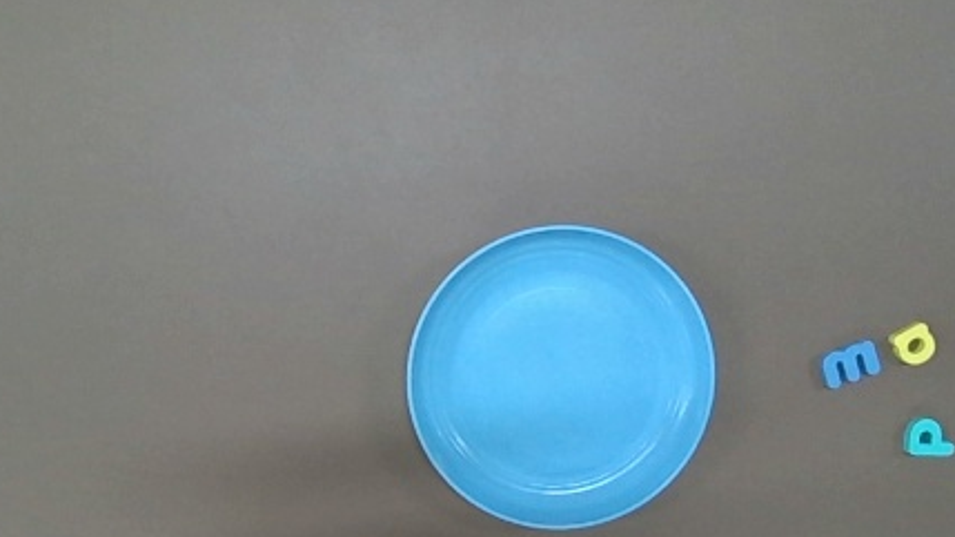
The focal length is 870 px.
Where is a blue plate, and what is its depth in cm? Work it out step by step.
Location: (559, 377)
Opposite edges: (408, 376), (713, 376)
Span in pixels = 713 - 408 = 305 px
Real span ~ 19.6 cm
Depth = focal length * real span / span in pixels = 870 * 19.6 / 305 = 55.9 cm
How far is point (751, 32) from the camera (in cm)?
54.6
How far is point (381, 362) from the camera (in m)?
0.57
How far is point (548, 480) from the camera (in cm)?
57.8
